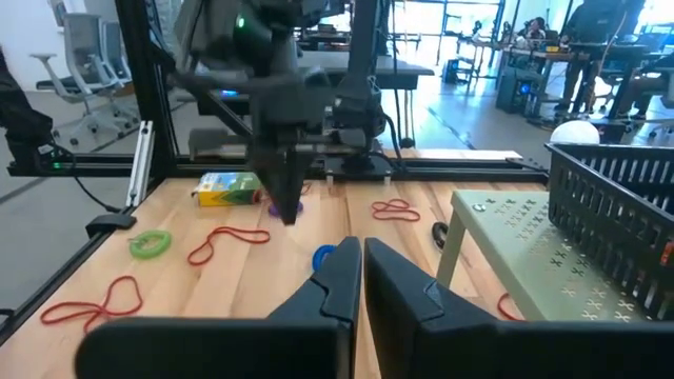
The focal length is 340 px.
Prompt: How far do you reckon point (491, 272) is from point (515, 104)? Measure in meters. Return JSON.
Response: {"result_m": 4.355}

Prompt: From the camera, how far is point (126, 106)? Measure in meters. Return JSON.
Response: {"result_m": 3.744}

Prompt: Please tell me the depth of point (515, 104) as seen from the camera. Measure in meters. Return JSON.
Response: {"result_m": 4.113}

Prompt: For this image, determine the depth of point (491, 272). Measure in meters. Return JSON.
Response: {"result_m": 0.420}

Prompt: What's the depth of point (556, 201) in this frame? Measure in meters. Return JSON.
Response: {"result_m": 0.219}

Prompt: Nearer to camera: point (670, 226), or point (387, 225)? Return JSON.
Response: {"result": "point (670, 226)"}

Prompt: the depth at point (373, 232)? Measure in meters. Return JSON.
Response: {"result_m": 0.491}

